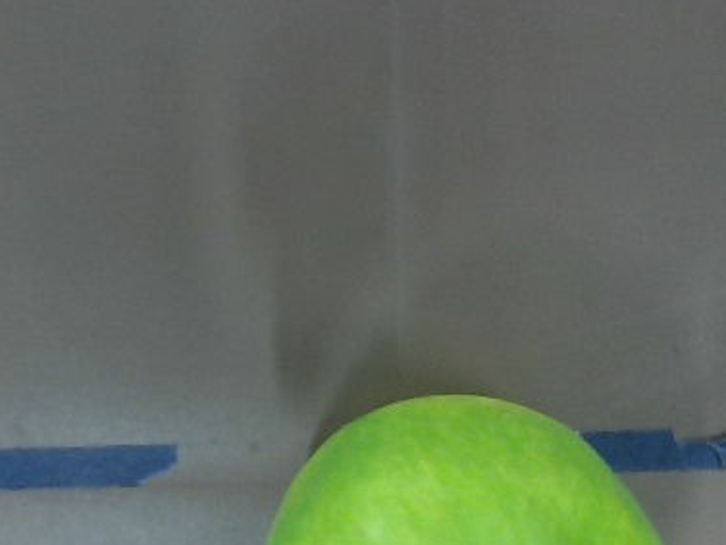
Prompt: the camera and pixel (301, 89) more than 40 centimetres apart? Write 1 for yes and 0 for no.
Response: 0

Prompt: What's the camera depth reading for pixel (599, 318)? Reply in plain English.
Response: Looking through the camera, pixel (599, 318) is about 19.3 centimetres away.

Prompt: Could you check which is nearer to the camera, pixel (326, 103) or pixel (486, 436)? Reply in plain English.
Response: Of pixel (326, 103) and pixel (486, 436), nearest the camera position is pixel (486, 436).

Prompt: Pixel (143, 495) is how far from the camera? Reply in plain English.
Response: The z-distance from the camera to pixel (143, 495) is 19.9 centimetres.

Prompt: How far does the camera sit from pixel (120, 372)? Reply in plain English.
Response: The z-distance from the camera to pixel (120, 372) is 19.4 centimetres.

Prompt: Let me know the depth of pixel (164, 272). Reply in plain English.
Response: Pixel (164, 272) lies at roughly 19.1 centimetres from the camera.

